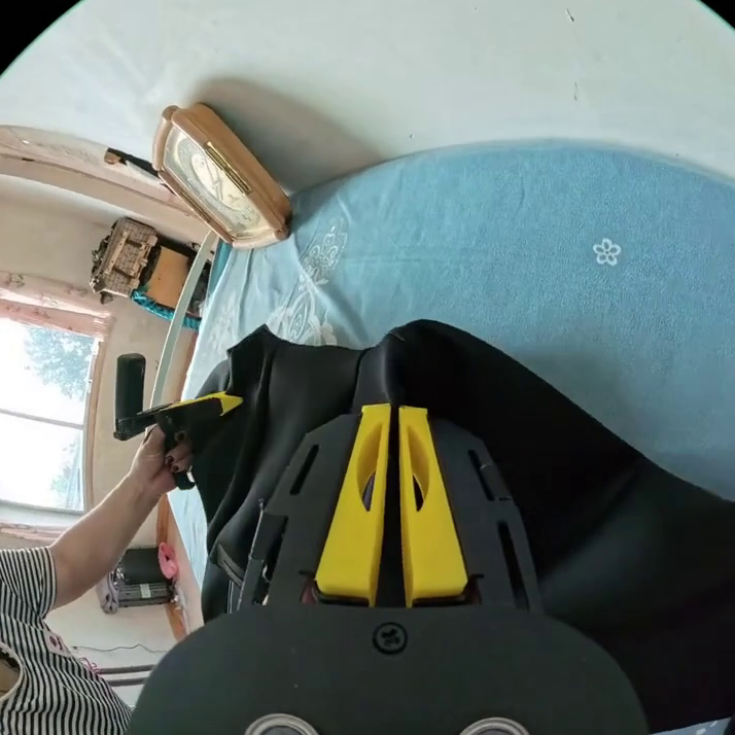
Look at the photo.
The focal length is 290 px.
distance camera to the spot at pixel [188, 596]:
2.951 m
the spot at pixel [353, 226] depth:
0.550 m
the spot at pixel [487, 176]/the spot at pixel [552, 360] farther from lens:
the spot at pixel [487, 176]
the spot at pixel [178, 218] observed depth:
2.085 m
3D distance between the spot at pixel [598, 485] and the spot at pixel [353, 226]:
0.570 m
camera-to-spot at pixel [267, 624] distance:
0.041 m
